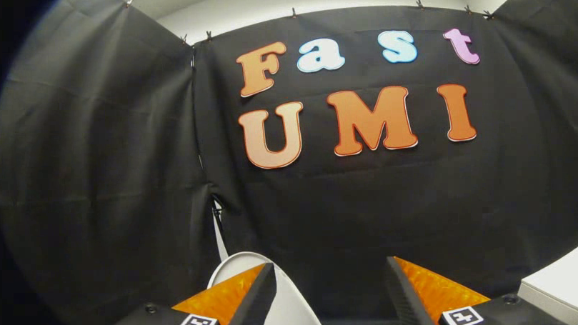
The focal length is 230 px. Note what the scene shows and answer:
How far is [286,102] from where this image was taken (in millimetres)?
1099

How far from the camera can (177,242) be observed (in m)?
0.931

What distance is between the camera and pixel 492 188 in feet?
2.573

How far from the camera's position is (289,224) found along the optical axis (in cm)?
106.6

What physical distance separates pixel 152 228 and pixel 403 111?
1.238m

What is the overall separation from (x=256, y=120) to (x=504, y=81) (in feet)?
4.508

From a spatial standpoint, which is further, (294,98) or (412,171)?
(294,98)

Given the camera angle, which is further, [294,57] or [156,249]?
[294,57]

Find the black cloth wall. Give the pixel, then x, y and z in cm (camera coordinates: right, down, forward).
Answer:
(366, 218), at (32.9, 27.8, 94.8)

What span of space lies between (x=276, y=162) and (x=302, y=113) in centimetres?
28.9

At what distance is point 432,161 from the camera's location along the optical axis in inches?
34.78

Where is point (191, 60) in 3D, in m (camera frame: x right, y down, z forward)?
(-0.652, -0.743, 1.283)

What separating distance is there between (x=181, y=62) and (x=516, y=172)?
1979 mm

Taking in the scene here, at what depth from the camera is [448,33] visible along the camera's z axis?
906 millimetres

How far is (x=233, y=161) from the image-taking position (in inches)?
46.88

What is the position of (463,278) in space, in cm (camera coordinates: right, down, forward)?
(84.6, 68.0, 79.0)

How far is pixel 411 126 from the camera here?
3.024 ft
